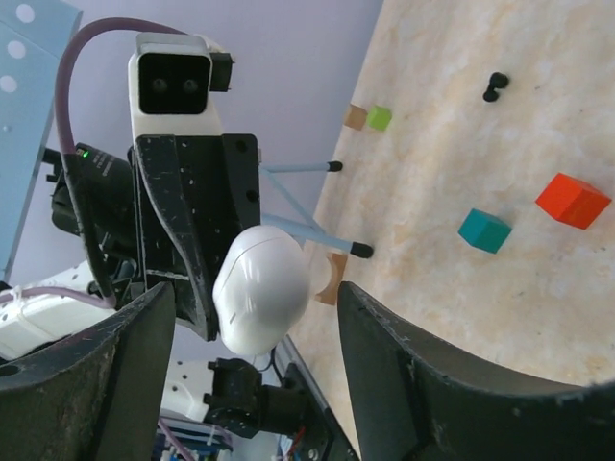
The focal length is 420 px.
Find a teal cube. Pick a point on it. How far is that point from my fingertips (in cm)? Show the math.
Where the fingertips would meet: at (256, 290), depth ≈ 14.9 cm
Teal cube: at (483, 230), depth ≈ 33.0 cm
Forward = object depth − fingertip depth = 33.0 − 14.9 = 18.1 cm
Right of the fingertips ≈ 17.7 cm
Down from the fingertips ≈ -2.3 cm
Straight-line distance = √(forward² + right² + down²) = √(18.1² + 17.7² + (-2.3)²) = 25.4 cm
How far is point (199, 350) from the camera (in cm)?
86.8
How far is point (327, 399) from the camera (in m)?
0.555
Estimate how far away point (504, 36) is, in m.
0.405
